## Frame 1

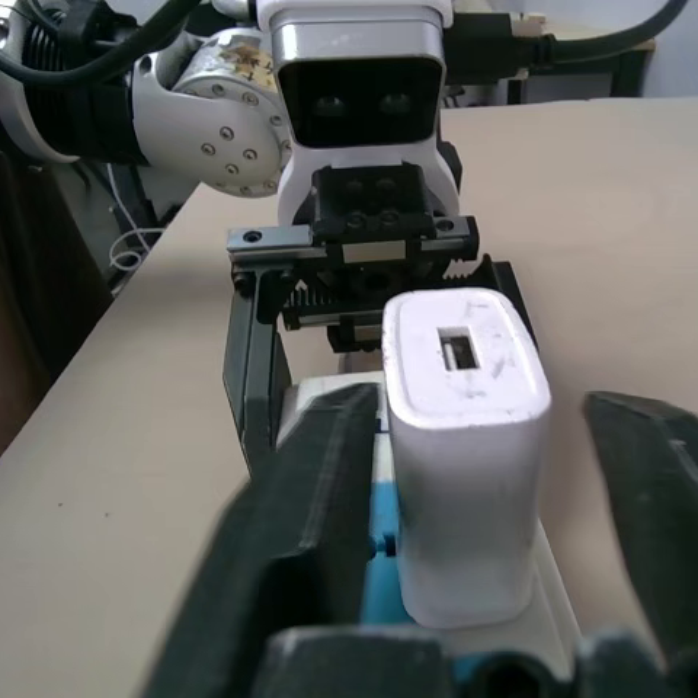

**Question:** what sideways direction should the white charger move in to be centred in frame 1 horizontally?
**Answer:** left

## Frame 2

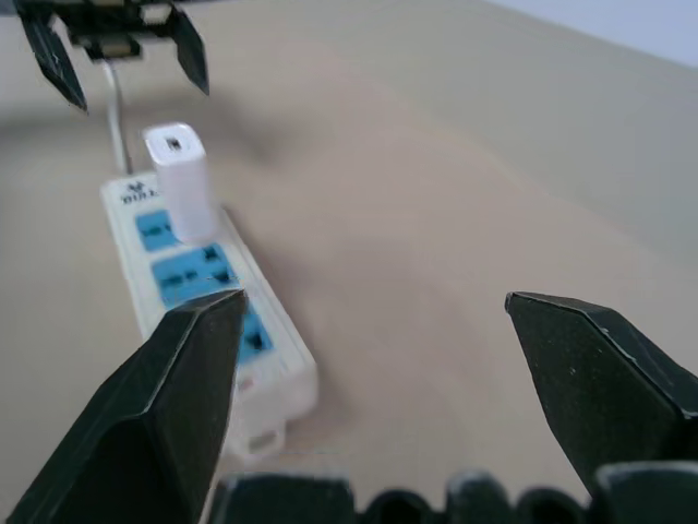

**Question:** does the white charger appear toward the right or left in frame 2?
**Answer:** left

